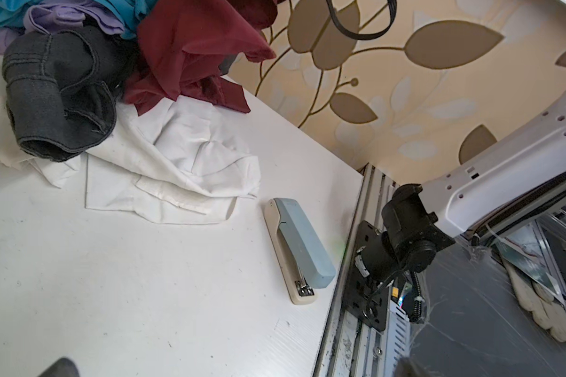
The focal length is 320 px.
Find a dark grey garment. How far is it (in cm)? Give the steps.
Position in the image: (67, 70)
Opposite edges: (37, 156), (80, 28)
Apparent size = √((80 − 37)² + (156 − 28)²) = 135 px
Physical size ≈ 15.4 cm
Depth = focal length × physical size ÷ apparent size = 320 × 15.4 ÷ 135 = 36.5 cm
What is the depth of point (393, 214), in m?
0.464
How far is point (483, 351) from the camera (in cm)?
51.5
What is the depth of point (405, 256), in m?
0.445
